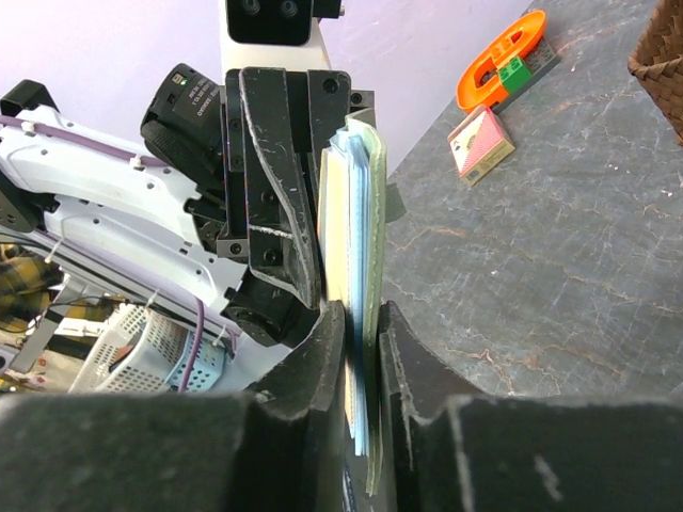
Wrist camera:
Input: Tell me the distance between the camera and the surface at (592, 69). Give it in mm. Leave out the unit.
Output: 456
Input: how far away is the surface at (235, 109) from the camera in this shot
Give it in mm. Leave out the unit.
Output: 230
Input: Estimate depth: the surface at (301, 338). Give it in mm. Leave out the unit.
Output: 545
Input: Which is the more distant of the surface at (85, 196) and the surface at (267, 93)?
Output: surface at (85, 196)
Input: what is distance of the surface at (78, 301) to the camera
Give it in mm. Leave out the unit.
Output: 841
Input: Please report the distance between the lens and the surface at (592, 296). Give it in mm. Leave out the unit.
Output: 314
